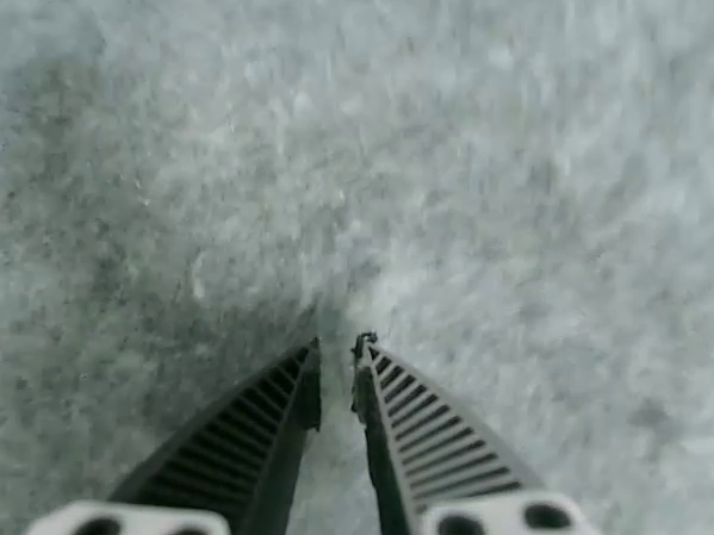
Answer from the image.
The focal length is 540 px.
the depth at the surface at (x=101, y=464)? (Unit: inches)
Around 5.4 inches.
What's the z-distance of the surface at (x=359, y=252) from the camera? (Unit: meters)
Maybe 0.136 meters.
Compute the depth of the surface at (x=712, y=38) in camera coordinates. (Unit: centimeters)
Its depth is about 13.5 centimeters.
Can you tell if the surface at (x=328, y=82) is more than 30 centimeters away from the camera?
no
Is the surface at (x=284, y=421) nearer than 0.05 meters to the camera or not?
no
